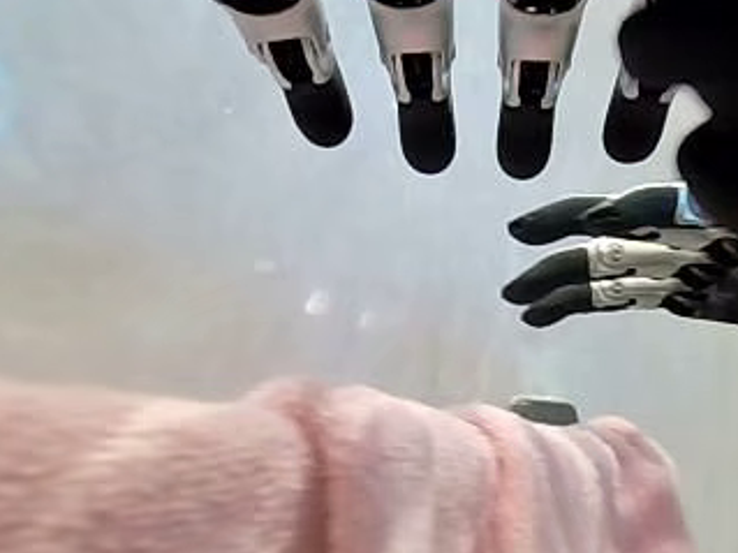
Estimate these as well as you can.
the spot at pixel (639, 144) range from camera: 17.0 centimetres.
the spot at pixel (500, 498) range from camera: 19.3 centimetres.
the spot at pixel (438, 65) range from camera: 16.2 centimetres.
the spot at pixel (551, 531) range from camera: 19.7 centimetres.
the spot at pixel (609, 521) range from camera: 22.9 centimetres.
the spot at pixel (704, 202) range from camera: 6.6 centimetres.
